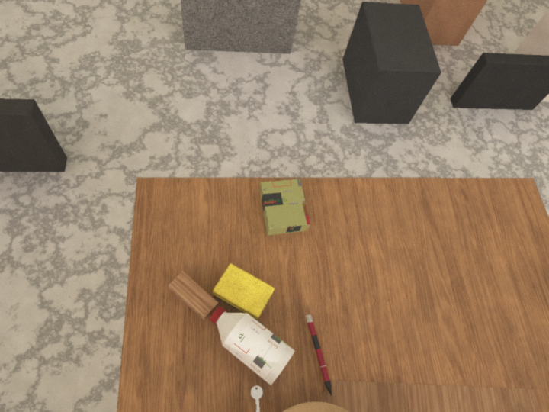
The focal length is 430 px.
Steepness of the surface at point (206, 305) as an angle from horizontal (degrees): 0 degrees
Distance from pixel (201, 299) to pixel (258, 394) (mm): 189 mm
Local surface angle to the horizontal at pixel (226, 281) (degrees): 0 degrees
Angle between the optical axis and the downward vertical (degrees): 28 degrees
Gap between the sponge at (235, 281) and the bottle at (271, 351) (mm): 5 mm
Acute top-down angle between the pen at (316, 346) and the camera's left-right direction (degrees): 75 degrees
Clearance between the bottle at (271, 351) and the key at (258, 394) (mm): 19 mm
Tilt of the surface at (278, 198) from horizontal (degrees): 0 degrees
